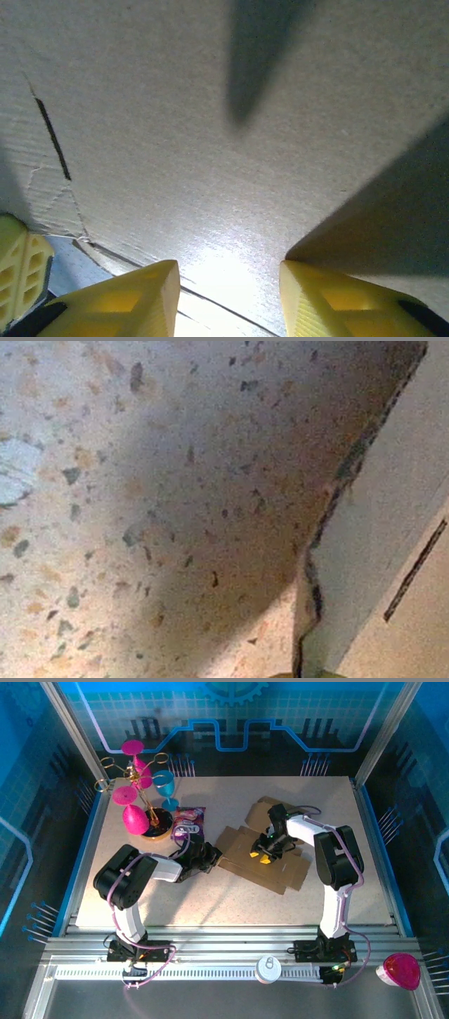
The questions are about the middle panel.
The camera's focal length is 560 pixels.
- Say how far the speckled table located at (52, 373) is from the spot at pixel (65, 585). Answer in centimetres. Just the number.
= 2.7
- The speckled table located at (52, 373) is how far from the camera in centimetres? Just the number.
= 6.6
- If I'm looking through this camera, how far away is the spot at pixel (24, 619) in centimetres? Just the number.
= 7.4
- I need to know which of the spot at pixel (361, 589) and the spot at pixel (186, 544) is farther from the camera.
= spot at pixel (361, 589)
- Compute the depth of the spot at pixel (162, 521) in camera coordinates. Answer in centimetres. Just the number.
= 8.6
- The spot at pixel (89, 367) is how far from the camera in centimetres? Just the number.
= 6.9
